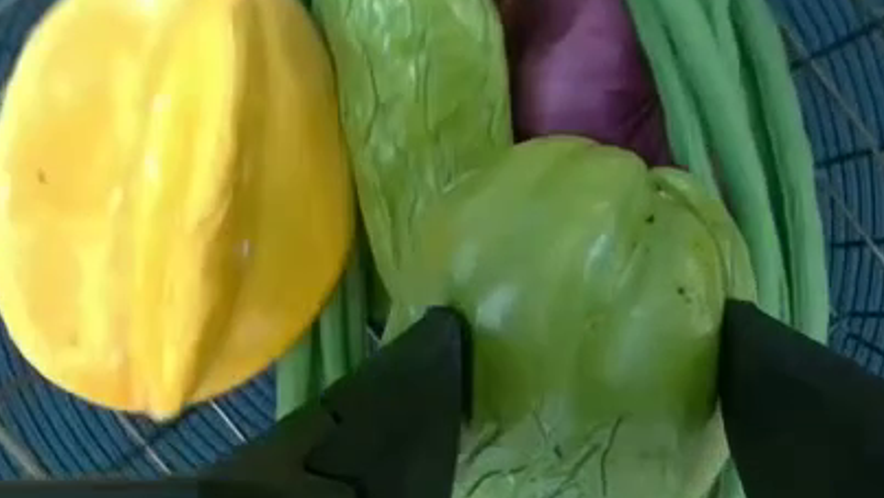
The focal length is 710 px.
Which horizontal direction does the yellow pepper at column 163, row 174 take toward the green pepper at column 578, row 288 in this image, right or left? right
With respect to the yellow pepper at column 163, row 174, does the green pepper at column 578, row 288 appear down or up in the frame? down
